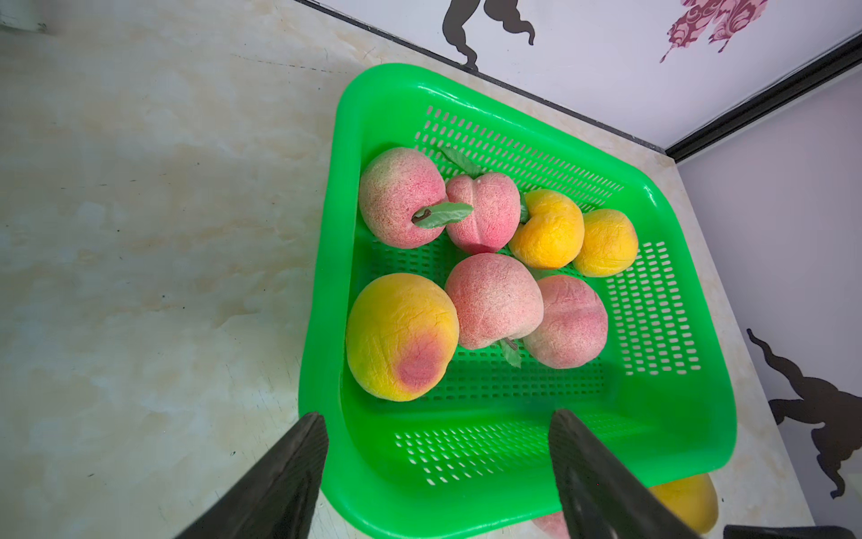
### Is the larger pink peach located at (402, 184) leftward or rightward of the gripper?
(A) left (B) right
(A)

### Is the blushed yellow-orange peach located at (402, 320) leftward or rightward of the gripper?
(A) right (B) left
(B)

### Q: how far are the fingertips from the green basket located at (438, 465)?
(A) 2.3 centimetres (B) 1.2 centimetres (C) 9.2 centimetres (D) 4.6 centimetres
(C)

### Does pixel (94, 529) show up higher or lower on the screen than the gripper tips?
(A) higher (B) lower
(B)

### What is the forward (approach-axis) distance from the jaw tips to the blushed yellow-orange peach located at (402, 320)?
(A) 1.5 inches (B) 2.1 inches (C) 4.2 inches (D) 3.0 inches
(D)

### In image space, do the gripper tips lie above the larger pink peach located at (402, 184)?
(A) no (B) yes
(A)

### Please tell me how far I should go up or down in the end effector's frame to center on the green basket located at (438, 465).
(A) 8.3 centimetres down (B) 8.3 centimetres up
(A)

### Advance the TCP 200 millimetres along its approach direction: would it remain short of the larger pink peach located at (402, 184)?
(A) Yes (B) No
(B)

